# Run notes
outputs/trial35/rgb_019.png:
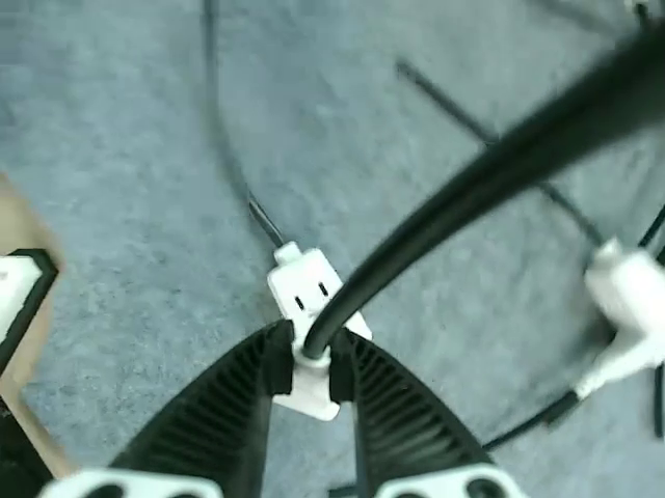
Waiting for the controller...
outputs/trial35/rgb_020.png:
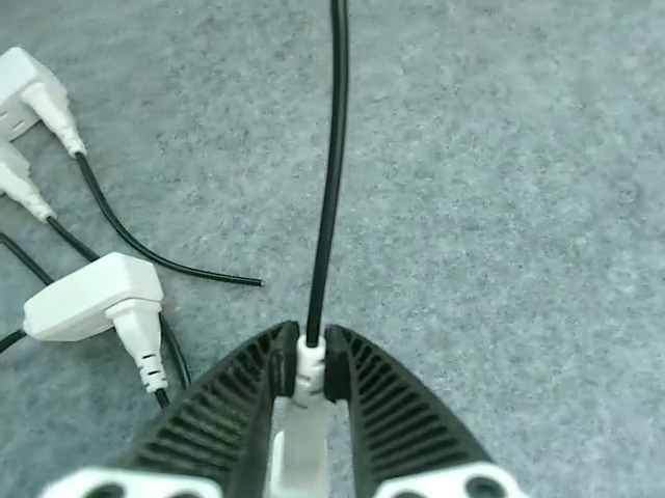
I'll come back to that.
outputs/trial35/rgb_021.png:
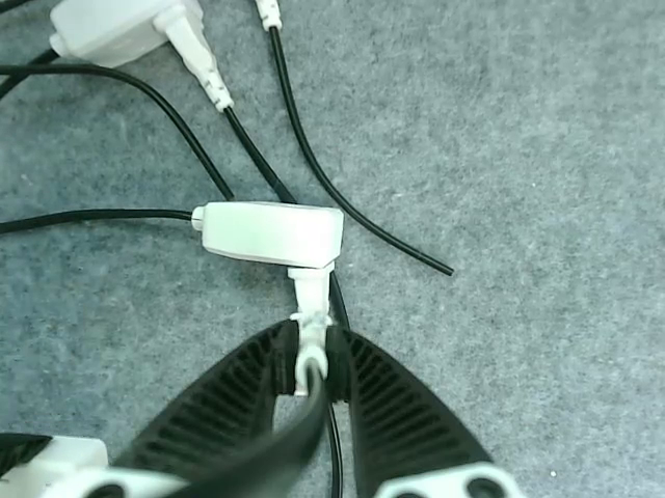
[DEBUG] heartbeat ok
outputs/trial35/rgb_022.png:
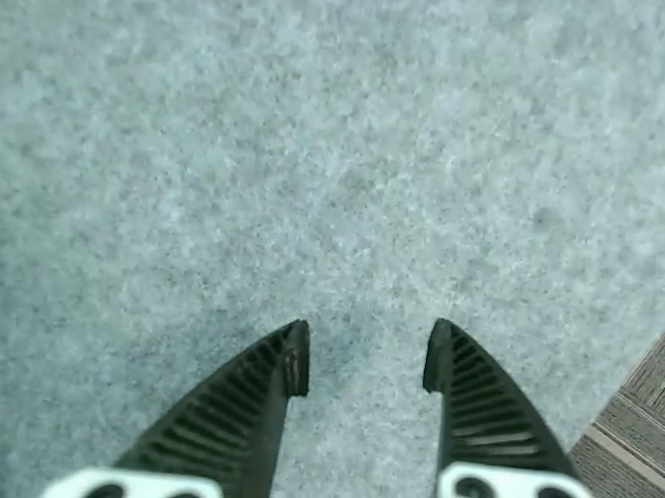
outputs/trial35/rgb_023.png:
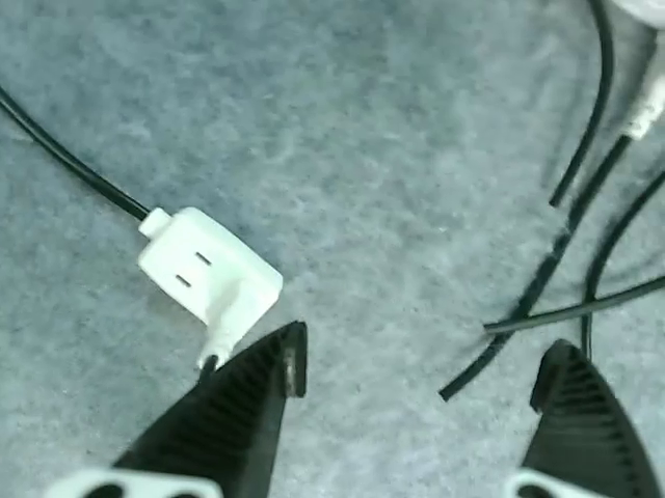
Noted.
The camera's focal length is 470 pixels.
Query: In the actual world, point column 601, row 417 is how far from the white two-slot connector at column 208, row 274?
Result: 132 mm
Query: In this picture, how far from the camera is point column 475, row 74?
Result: 173 mm
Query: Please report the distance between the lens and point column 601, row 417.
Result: 89 mm
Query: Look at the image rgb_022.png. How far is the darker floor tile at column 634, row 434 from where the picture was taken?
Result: 963 mm
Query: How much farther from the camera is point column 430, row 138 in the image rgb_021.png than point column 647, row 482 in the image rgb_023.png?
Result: 116 mm
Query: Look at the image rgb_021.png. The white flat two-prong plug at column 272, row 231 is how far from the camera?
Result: 166 mm
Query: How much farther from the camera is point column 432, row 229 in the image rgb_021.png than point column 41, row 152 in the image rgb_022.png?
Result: 55 mm
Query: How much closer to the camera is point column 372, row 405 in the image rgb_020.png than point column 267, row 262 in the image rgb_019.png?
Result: 121 mm
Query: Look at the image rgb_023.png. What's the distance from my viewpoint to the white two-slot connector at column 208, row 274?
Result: 174 mm
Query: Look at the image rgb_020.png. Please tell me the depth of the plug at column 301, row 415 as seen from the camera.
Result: 124 mm
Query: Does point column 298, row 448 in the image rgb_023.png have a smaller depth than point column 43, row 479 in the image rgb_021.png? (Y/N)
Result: N
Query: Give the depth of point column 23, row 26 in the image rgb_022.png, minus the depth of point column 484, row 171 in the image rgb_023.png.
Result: -50 mm
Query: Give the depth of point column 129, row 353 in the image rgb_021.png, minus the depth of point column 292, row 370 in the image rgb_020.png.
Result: 84 mm
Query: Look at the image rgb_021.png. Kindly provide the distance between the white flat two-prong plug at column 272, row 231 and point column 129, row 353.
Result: 92 mm
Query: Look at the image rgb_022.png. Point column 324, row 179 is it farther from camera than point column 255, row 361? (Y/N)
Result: Y
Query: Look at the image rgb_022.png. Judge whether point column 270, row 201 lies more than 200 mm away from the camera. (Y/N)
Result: N
